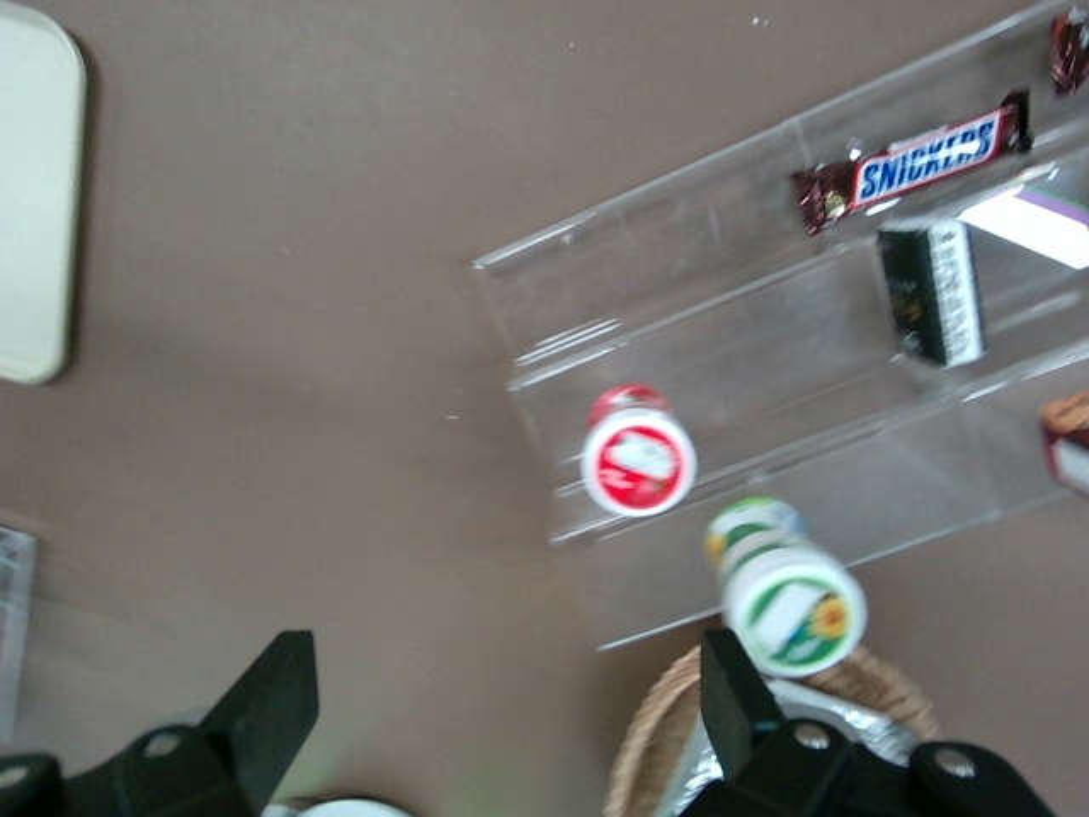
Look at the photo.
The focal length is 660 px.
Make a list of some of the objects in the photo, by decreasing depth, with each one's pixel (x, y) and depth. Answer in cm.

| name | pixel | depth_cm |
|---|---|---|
| brown wicker basket | [655, 741] | 52.8 |
| clear acrylic display rack | [703, 283] | 47.4 |
| white plastic tray | [41, 70] | 46.4 |
| Snickers bar | [827, 193] | 41.5 |
| black box | [936, 305] | 33.2 |
| white round object | [637, 462] | 33.0 |
| white green bottle | [797, 611] | 27.7 |

